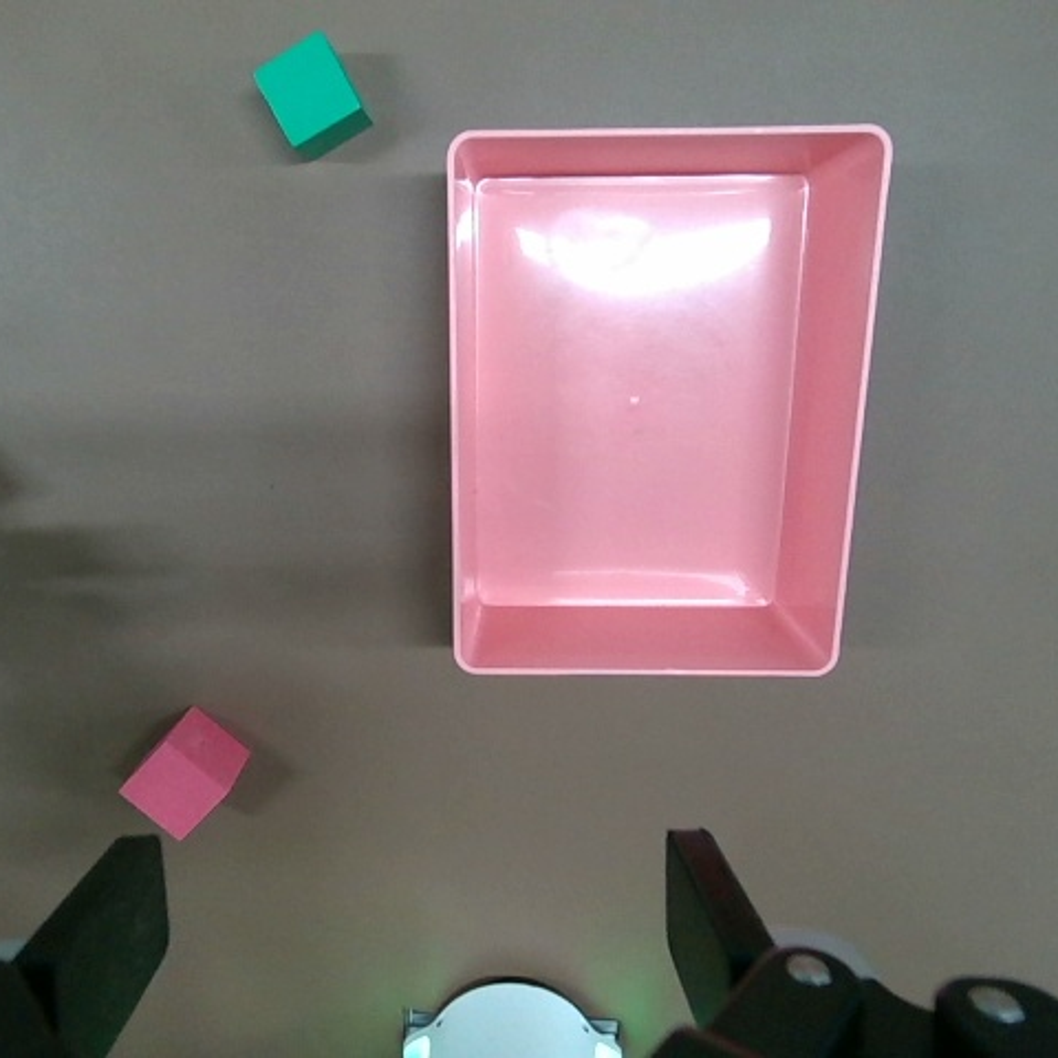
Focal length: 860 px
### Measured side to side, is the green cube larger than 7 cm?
No.

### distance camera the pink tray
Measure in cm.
Roughly 57.3 cm.

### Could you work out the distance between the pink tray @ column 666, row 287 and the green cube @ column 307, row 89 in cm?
Roughly 25.9 cm.

